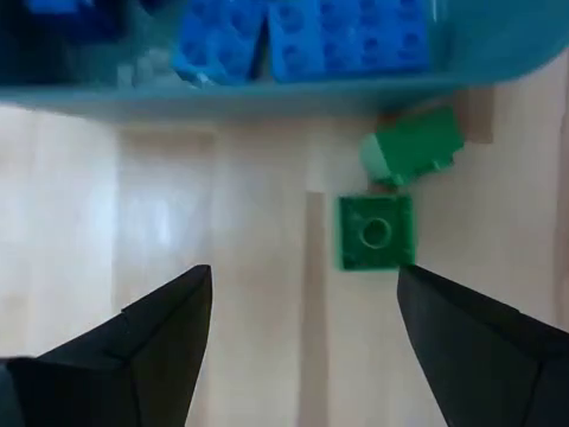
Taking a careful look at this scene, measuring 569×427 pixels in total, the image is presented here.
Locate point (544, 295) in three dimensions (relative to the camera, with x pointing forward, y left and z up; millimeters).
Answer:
(191, -127, -40)

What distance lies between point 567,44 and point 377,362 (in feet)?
0.480

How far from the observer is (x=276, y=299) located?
0.605ft

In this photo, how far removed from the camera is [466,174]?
7.41 inches

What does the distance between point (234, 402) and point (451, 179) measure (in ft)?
0.494

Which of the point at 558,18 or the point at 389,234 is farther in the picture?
the point at 389,234

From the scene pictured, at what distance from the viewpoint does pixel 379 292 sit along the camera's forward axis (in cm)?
18.7

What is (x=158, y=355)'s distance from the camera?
2.86 inches

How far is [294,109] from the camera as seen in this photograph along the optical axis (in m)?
0.158

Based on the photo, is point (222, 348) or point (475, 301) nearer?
point (475, 301)

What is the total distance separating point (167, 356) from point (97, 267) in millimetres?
121

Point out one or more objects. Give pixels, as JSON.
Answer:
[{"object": "bin wall", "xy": [358, 102]}]

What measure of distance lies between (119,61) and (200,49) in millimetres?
44

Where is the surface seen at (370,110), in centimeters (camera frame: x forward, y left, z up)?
(17.5, -3.8, 4.6)

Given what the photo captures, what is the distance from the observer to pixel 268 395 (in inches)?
7.29

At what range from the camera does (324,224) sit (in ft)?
0.606

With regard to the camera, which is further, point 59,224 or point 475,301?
point 59,224

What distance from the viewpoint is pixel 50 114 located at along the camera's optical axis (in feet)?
0.580
